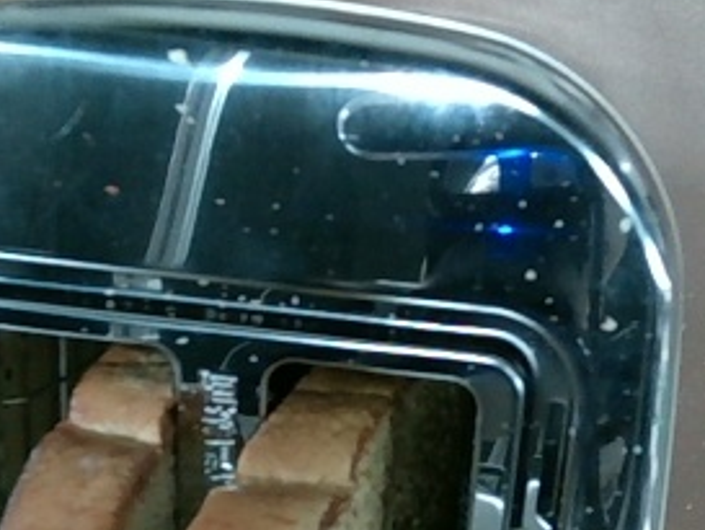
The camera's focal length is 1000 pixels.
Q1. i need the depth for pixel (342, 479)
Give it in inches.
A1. Around 6.2 in

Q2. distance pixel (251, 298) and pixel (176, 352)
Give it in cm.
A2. Around 1.7 cm

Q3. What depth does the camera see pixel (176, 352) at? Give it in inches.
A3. Around 6.6 in

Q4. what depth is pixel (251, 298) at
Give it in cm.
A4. Around 16.2 cm

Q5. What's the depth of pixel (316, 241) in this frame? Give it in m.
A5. Around 0.158 m

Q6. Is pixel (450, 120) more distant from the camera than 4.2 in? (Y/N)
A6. Y

